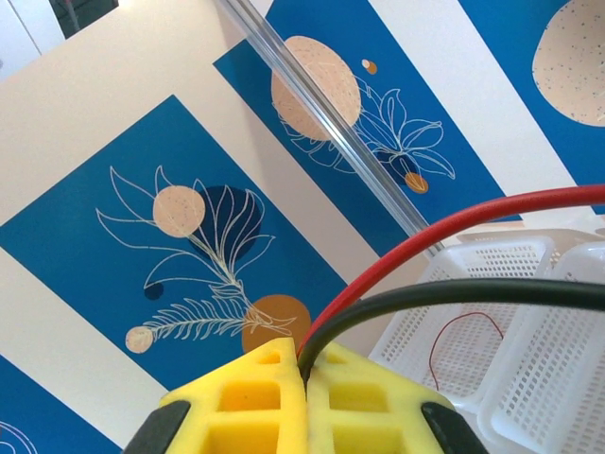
Comparing the surface at (x=254, y=234) with the surface at (x=57, y=181), the nearer to the camera is the surface at (x=57, y=181).
The surface at (x=447, y=62) appears at a camera distance of 568 mm.
The real-world distance between the surface at (x=342, y=395) and the surface at (x=178, y=200) is approximately 720 mm.
